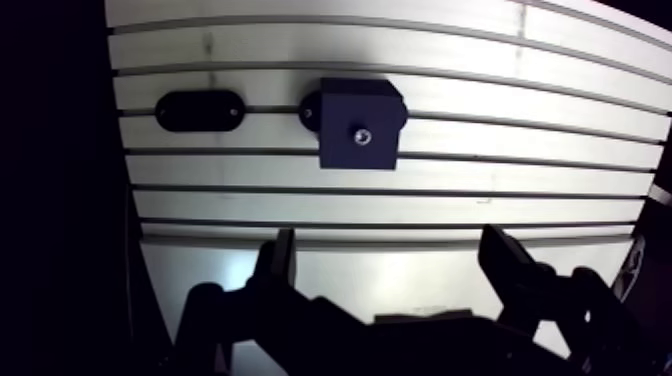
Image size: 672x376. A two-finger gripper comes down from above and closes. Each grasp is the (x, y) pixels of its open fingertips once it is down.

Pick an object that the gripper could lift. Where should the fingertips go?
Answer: [[187, 83], [195, 135]]

